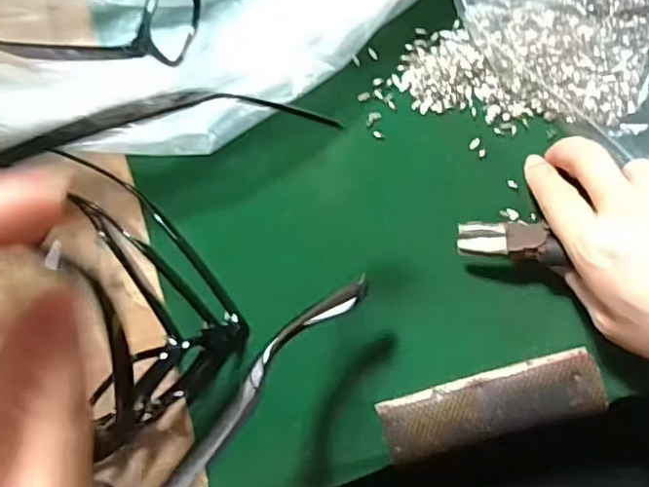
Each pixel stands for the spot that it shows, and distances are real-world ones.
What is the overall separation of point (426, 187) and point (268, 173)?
9.2 centimetres

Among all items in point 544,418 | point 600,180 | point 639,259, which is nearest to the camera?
point 639,259

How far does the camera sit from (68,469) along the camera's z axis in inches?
4.95

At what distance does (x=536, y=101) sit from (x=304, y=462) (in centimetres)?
23.6

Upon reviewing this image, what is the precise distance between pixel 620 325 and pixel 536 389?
71 millimetres

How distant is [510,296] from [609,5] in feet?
0.53

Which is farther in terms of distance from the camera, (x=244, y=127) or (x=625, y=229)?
(x=244, y=127)

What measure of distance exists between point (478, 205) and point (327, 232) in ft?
0.28

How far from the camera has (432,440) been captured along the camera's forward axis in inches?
12.54

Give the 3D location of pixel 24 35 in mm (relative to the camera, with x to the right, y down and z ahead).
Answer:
(-185, -130, 382)

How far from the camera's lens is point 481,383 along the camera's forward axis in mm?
316

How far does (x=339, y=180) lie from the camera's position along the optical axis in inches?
13.32

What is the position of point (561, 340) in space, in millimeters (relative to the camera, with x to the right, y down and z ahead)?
(128, 52, 310)

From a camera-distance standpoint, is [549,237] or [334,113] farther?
[334,113]

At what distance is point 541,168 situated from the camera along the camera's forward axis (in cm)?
30.3

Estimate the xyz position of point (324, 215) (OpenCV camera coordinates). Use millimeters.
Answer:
(2, -16, 339)

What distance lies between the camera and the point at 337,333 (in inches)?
13.10

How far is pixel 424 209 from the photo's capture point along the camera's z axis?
32.9 cm

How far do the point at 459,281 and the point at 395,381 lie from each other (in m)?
0.07

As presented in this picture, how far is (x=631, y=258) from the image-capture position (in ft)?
0.78

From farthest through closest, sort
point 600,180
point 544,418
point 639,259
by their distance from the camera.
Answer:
point 544,418, point 600,180, point 639,259

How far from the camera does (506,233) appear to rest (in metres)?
0.30

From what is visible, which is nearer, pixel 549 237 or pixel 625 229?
pixel 625 229
